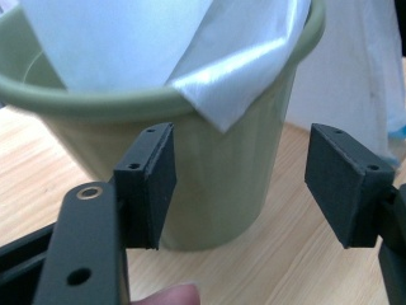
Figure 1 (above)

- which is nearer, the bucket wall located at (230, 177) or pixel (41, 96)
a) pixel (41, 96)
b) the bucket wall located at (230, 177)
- a
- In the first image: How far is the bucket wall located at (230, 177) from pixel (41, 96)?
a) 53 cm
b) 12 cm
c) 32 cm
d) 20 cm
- b
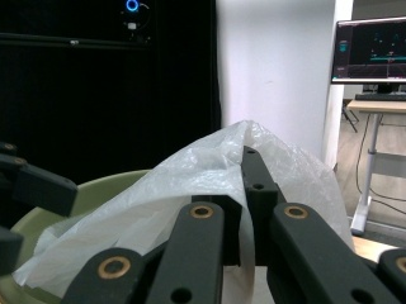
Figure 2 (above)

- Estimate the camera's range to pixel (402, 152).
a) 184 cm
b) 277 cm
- b
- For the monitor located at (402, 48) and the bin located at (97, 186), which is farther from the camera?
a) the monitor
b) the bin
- a
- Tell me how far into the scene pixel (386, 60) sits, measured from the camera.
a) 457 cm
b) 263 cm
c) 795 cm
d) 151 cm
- d
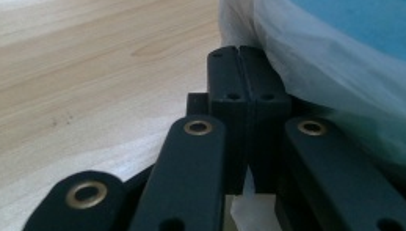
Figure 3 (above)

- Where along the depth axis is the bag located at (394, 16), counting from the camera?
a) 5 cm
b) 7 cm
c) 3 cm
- b
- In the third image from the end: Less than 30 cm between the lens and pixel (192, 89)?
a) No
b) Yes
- b
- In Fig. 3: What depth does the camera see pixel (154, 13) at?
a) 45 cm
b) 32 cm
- b
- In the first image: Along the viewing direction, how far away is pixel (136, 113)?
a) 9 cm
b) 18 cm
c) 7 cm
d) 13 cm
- d
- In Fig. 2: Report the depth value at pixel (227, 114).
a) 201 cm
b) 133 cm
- a
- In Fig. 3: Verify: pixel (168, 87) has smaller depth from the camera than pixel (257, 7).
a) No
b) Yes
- a
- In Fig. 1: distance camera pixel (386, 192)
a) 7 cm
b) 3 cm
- a
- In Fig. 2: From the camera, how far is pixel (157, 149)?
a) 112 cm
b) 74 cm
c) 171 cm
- c
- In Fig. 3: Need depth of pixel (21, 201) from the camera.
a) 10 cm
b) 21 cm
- b
